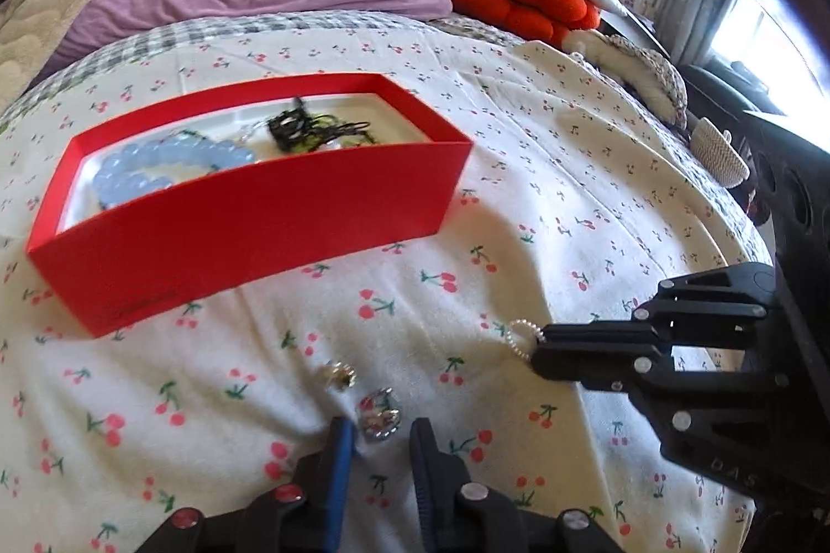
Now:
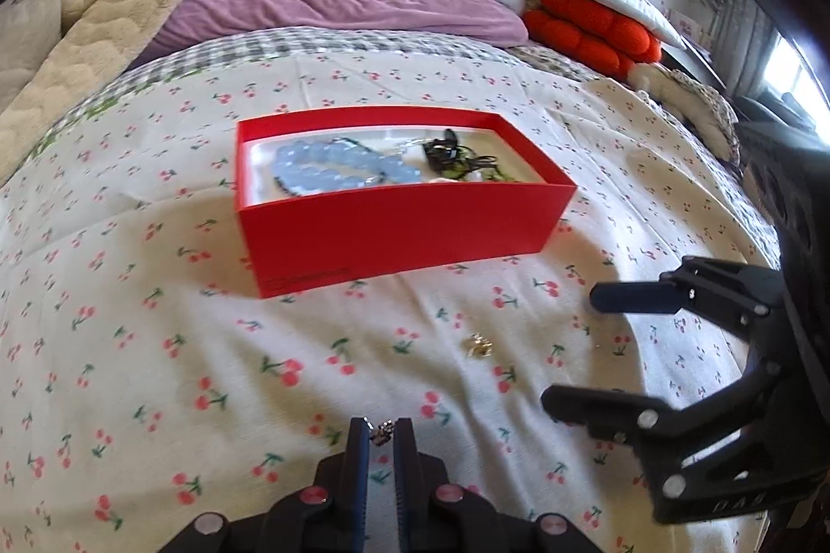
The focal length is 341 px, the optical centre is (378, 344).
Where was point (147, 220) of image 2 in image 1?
[7, 260]
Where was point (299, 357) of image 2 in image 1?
[122, 411]
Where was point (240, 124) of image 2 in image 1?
[75, 137]
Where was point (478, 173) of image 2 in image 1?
[335, 143]
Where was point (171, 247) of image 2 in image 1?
[19, 290]
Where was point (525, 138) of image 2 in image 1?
[410, 96]
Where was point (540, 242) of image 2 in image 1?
[436, 220]
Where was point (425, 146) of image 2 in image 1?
[271, 121]
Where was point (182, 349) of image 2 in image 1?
[24, 407]
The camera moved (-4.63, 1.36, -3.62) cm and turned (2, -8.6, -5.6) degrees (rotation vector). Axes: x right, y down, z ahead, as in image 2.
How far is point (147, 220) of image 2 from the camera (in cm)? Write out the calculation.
In image 1: (7, 260)
Lens distortion: too large to triangulate
Depth ≈ 17.0 cm
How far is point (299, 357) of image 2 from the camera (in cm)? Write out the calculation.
In image 1: (122, 411)
Lens distortion: too large to triangulate
Depth ≈ 14.8 cm
